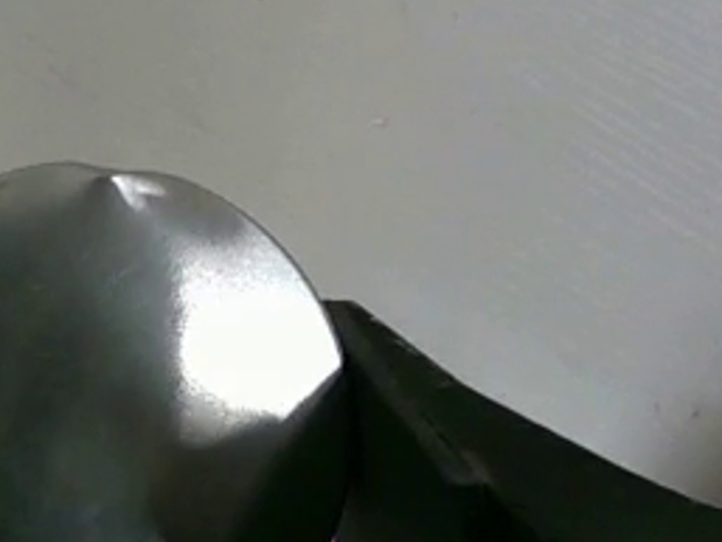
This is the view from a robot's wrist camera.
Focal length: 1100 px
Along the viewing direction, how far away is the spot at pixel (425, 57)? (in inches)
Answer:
Its depth is about 12 in.
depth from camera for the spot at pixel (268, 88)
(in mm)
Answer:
The camera is 294 mm from the spot at pixel (268, 88).
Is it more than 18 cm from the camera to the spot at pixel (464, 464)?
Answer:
no
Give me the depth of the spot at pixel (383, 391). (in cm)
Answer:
Close to 11 cm.
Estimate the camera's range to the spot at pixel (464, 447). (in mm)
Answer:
Maybe 96 mm.
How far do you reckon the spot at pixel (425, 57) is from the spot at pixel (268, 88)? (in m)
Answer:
roughly 0.04 m
